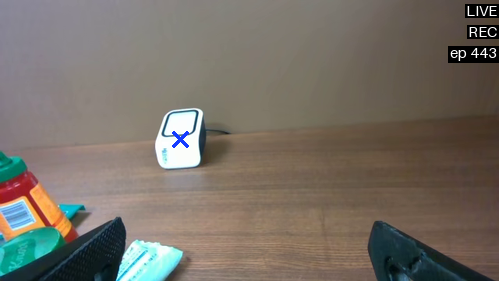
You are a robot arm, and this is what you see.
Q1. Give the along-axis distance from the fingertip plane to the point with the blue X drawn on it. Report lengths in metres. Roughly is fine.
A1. Roughly 0.38 m.

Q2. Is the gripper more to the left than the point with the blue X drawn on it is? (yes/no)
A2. No.

